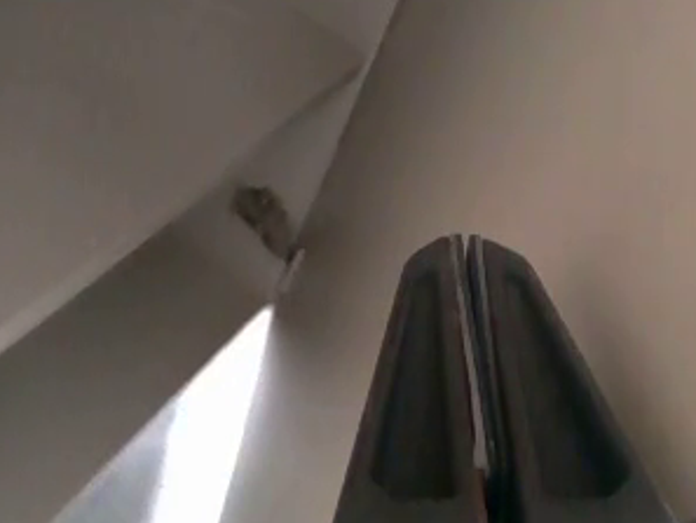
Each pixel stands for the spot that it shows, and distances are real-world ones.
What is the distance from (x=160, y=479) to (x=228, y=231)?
0.235m

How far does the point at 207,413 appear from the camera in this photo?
28.72 inches

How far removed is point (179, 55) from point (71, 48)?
0.055 meters

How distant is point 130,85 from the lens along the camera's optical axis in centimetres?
41.3

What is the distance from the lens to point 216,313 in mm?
667

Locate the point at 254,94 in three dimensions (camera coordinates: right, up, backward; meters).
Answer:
(-0.052, 0.093, -0.439)

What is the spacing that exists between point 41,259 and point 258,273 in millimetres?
334

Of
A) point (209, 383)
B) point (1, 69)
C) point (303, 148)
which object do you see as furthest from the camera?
point (209, 383)

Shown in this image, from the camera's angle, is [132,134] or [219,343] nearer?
[132,134]

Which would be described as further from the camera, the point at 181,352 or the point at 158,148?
the point at 181,352

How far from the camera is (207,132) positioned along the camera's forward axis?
41.2cm

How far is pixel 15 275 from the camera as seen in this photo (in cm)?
32.9

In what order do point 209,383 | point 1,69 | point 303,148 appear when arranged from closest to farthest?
point 1,69
point 303,148
point 209,383

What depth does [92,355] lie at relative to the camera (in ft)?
1.992

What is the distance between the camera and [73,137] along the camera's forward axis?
38.3cm

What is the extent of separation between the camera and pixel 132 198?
372 mm

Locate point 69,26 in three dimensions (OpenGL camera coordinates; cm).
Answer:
(-14.7, 12.4, -42.3)

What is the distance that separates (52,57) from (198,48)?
7.8 centimetres

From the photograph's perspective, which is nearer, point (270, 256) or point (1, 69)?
point (1, 69)

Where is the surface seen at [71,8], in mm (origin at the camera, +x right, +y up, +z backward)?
(-149, 137, -432)

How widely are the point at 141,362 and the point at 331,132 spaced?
24.2 centimetres

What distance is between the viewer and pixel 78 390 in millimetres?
587

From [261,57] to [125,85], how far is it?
0.278 feet
